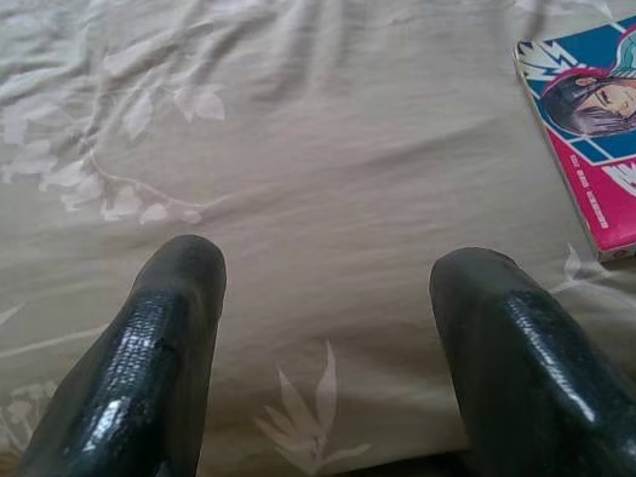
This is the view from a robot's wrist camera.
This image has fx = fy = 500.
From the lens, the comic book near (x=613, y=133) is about 11.3 inches away.
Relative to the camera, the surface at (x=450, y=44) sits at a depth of 13.1 inches.
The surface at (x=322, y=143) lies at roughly 11.7 inches from the camera.
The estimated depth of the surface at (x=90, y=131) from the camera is 12.1 inches.
